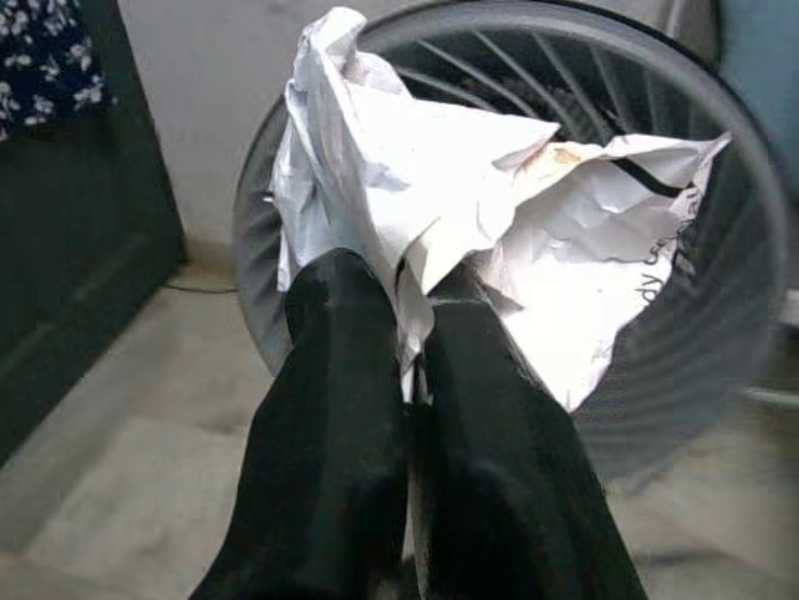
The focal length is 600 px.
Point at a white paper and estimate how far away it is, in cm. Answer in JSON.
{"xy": [391, 177], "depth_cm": 7.9}
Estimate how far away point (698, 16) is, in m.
0.84
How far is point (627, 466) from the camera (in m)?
0.30
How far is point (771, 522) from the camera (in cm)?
85.9
